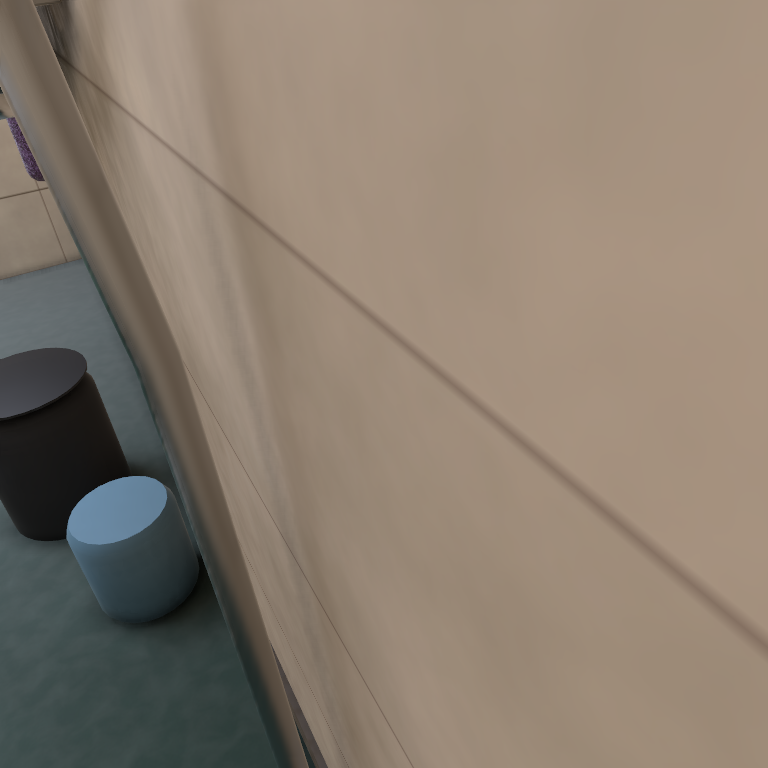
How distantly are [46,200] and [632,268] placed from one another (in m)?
2.944

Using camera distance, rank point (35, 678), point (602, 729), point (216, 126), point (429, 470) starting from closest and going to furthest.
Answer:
point (602, 729)
point (429, 470)
point (216, 126)
point (35, 678)

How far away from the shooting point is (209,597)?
49.87 inches

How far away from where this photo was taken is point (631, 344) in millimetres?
109

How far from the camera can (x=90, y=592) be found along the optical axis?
1305 mm

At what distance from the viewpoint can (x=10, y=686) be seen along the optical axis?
1.150m

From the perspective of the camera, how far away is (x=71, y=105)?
319mm

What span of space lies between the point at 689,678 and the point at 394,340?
0.112 metres

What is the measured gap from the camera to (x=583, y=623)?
0.154m

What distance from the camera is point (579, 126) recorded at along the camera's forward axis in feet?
0.339

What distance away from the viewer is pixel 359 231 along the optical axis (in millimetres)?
194

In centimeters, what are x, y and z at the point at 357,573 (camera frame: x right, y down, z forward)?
(-1.4, 9.7, 34.8)

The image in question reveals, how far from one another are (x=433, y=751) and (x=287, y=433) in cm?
17.9

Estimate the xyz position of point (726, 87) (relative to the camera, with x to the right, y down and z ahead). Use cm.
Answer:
(4.0, -3.5, 8.0)

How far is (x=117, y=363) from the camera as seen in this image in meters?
2.036

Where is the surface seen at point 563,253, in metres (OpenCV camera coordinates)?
(0.031, -0.022, 0.117)

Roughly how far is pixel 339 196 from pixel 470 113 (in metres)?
0.077

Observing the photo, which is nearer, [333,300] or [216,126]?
[333,300]

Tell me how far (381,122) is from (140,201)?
0.547 meters

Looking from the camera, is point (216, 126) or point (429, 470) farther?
point (216, 126)

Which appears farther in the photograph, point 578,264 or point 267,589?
point 267,589

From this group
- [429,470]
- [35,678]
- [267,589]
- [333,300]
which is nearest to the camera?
[429,470]

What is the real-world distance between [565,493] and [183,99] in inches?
11.37
